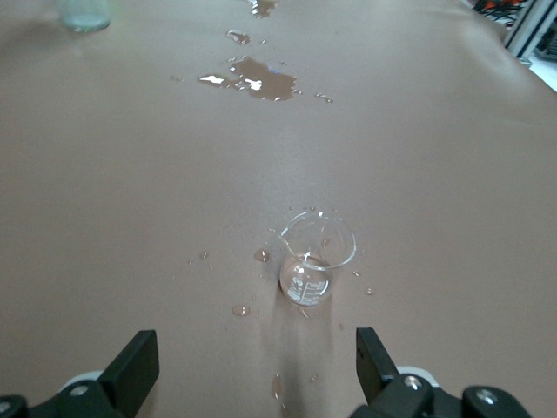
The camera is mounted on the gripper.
In the camera's view, which way, right or left, should the cup be pushed to move it toward the gripper? Answer in JSON.
=> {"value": "left"}
Would a camera move just long enough to touch the cup be too short to touch the puddle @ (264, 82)? Answer in JSON.
=> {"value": "yes"}
